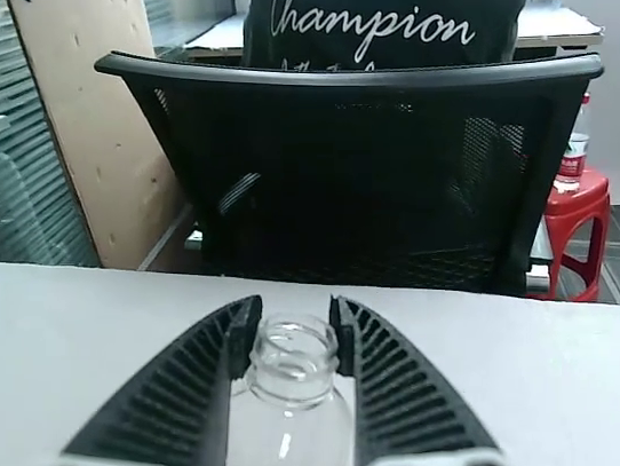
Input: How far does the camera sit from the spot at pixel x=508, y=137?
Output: 20.7 inches
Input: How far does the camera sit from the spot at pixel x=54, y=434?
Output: 14.6 inches
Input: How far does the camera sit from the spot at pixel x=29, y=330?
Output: 18.6 inches
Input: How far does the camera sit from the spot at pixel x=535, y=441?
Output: 14.5 inches
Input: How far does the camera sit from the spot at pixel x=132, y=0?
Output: 47.6 inches
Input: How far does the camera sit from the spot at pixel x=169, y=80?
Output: 20.3 inches
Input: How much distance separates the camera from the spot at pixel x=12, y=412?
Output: 15.3 inches
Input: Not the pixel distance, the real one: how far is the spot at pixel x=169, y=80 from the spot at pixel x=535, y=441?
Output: 17.6 inches
